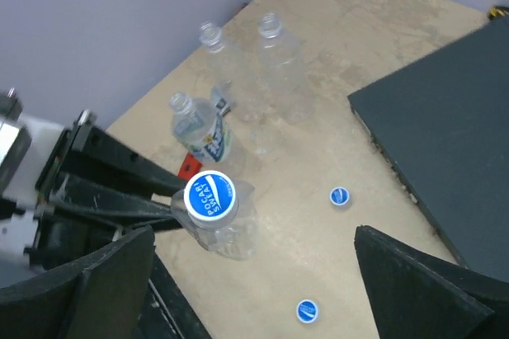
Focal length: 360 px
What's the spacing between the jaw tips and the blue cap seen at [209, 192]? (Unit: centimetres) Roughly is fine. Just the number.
6
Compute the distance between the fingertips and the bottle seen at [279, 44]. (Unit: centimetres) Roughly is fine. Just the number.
40
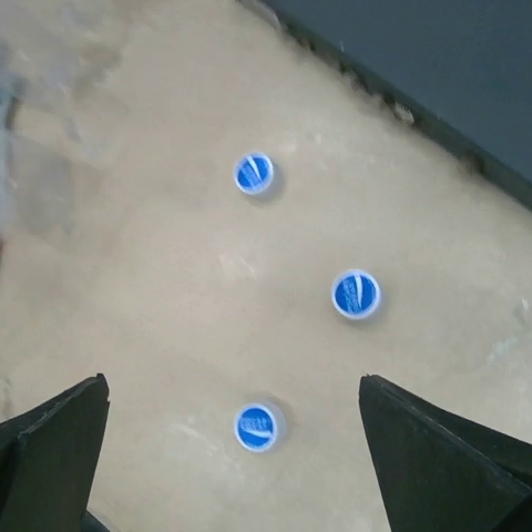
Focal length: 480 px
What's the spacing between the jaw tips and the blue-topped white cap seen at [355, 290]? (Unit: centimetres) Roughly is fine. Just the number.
16
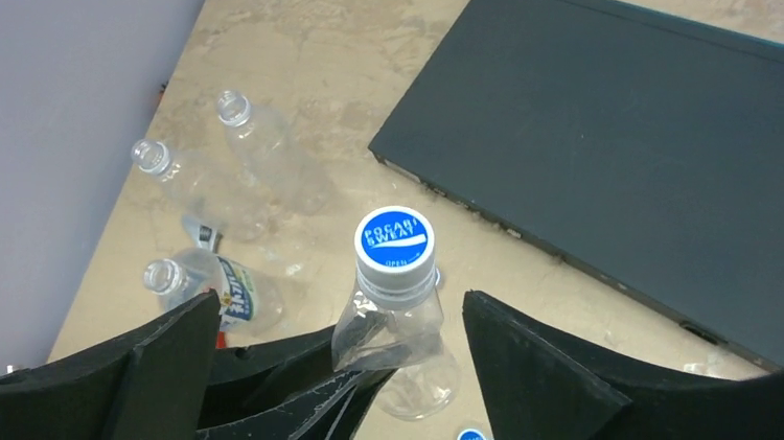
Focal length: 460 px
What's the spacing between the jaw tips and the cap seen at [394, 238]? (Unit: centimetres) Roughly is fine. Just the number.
3
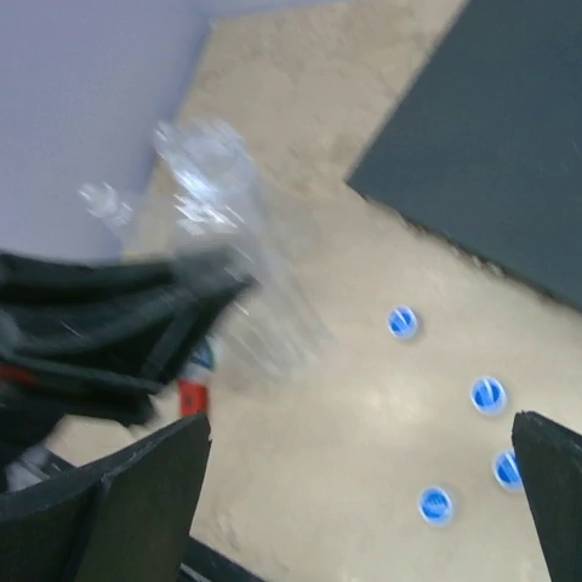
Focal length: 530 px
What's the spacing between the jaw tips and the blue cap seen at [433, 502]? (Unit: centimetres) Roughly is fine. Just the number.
34
